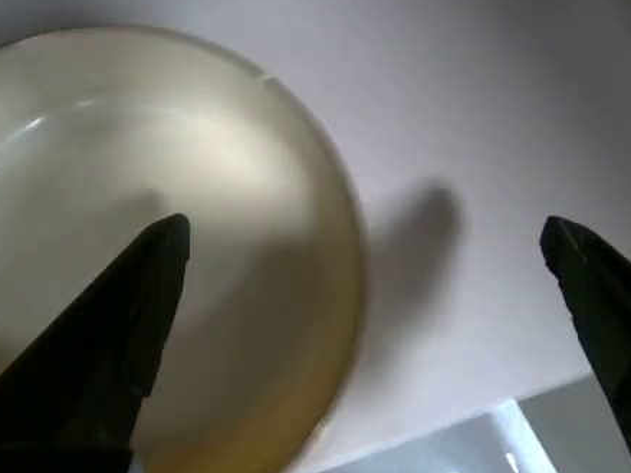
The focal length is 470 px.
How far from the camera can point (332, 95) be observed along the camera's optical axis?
0.161 meters

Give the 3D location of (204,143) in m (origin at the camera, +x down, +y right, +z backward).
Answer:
(-0.031, -0.036, -0.156)

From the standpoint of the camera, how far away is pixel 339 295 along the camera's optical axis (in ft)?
0.497

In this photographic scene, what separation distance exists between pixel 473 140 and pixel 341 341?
81mm

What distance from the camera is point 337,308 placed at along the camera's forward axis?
151mm

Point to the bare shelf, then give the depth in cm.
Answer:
(522, 125), 15.9 cm

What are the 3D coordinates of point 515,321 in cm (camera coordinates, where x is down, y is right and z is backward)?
(2.7, 6.4, -14.8)

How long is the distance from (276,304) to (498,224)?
0.077 m

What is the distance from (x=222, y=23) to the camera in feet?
0.542

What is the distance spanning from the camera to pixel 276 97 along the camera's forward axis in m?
0.143

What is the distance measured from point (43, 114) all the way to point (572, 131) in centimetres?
17.7

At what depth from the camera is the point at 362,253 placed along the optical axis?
0.152 m

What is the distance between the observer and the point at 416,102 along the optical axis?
160 mm

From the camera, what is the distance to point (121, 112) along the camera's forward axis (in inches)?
6.16

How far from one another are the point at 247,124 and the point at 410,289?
74 millimetres
